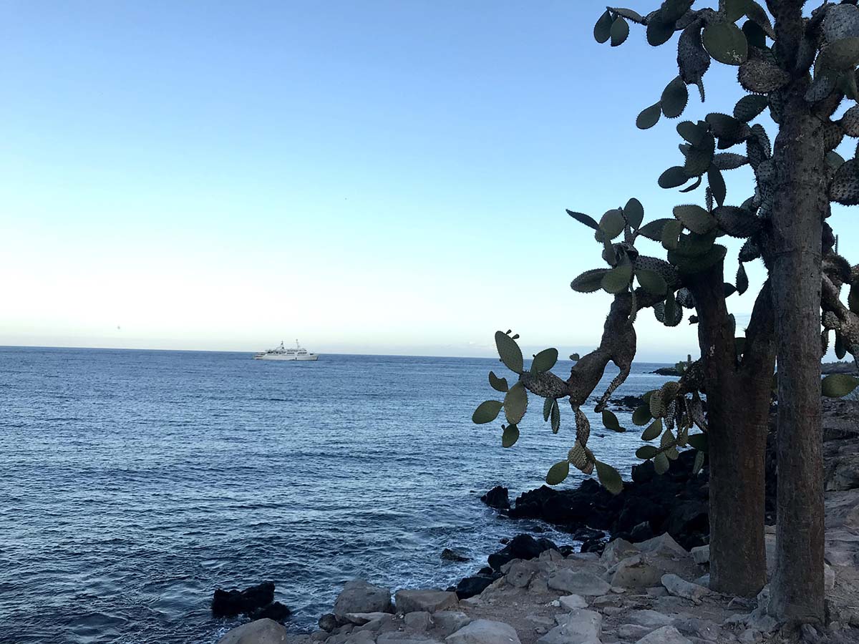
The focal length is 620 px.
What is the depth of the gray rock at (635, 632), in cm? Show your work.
Edges: (618, 626), (652, 630)
True size ≈ 30.3 cm
Apparent size = √((652 − 618)² + (630 − 626)²) = 34 px
Depth = focal length × true size ÷ apparent size = 620 × 30.3 ÷ 34 = 552.5 cm
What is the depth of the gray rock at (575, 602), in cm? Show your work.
Edges: (559, 604), (585, 600)
True size ≈ 27.7 cm
Apparent size = √((585 − 559)² + (604 − 600)²) = 26 px
Depth = focal length × true size ÷ apparent size = 620 × 27.7 ÷ 26 = 660.5 cm
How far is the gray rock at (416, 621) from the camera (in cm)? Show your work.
Edges: (403, 622), (433, 622)
True size ≈ 32.1 cm
Apparent size = 433 − 403 = 30 px
Depth = focal length × true size ÷ apparent size = 620 × 32.1 ÷ 30 = 663.4 cm
